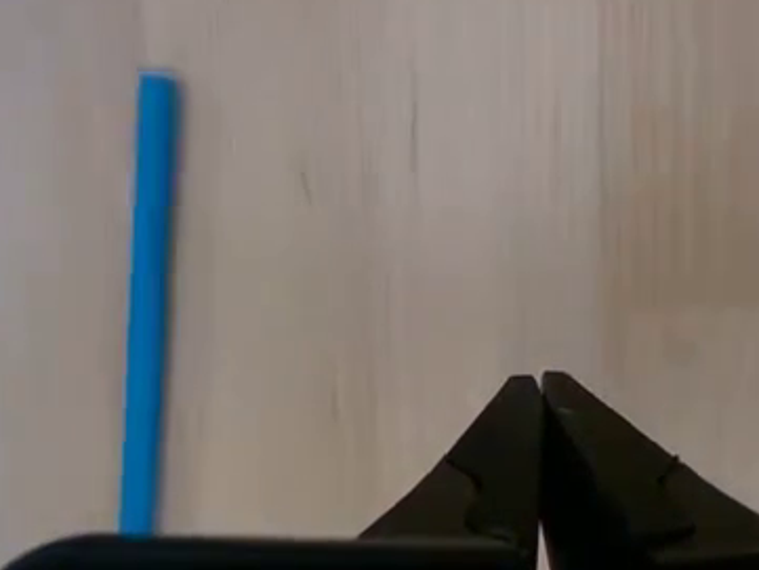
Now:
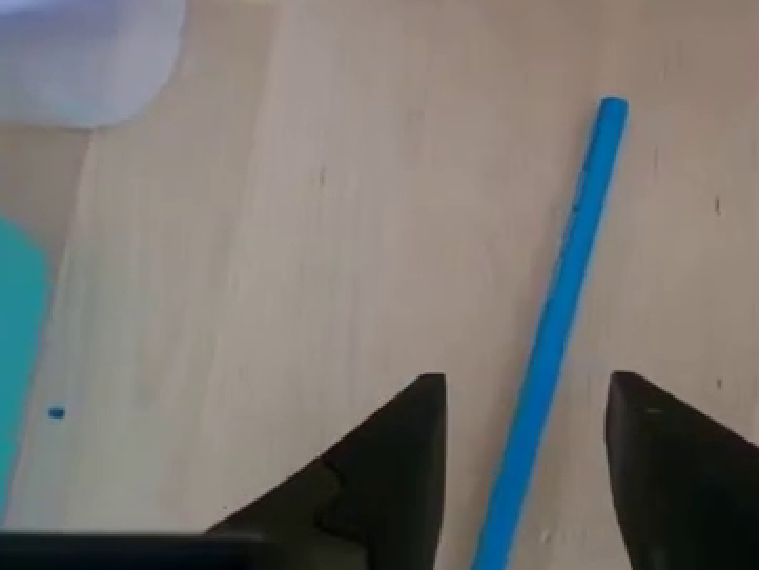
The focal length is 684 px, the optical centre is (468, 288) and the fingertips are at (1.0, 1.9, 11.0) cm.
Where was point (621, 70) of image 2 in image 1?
[165, 31]
